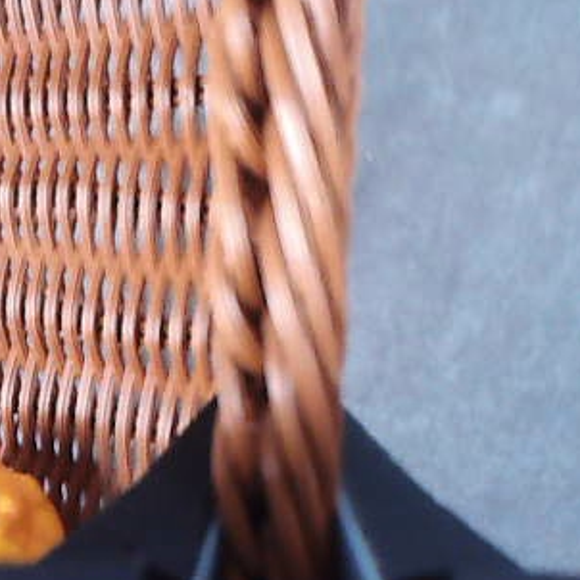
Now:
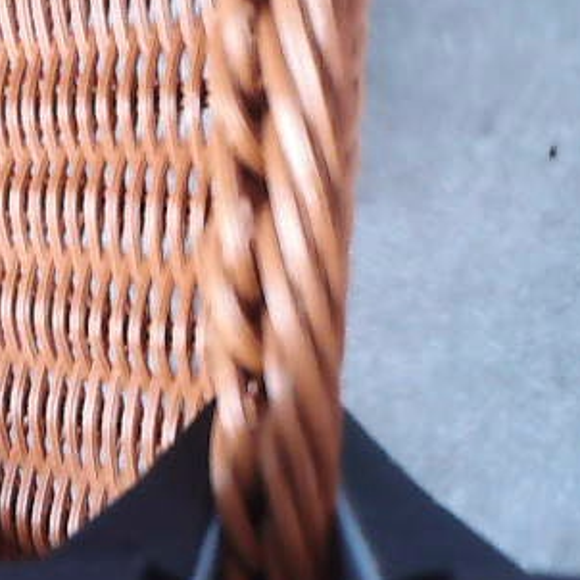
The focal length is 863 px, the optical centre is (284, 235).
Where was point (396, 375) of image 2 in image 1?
hidden
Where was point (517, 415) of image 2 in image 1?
hidden
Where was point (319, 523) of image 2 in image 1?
on the gripper
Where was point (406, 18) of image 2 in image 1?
hidden
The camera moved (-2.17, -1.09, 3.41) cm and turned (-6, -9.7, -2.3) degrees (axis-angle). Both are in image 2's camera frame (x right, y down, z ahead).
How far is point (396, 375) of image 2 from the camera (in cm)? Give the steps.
Match in image 1: hidden, so can't triangulate
Estimated depth ≈ 29.9 cm
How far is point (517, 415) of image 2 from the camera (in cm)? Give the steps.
Match in image 1: hidden, so can't triangulate
Estimated depth ≈ 28.0 cm
